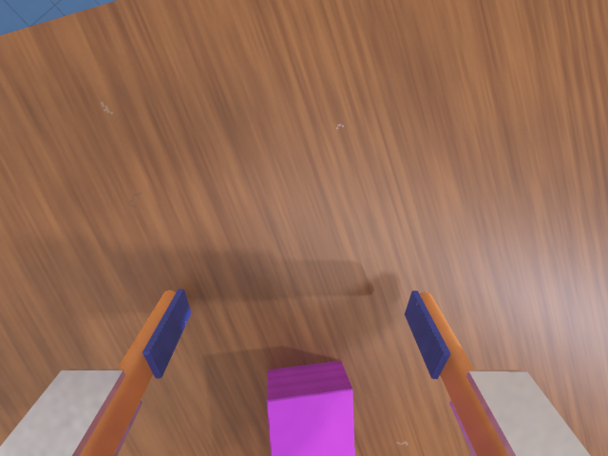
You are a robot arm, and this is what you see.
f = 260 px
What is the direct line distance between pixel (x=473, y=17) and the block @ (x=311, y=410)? I get 0.157 meters.
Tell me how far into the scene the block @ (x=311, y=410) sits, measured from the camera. About 0.090 meters from the camera.
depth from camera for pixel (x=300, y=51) Approximately 0.092 meters.
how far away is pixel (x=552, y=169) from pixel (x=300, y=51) Looks like 0.114 meters.
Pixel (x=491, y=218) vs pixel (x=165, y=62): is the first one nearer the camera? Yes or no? no
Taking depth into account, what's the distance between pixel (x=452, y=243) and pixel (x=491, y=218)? I get 0.020 meters.
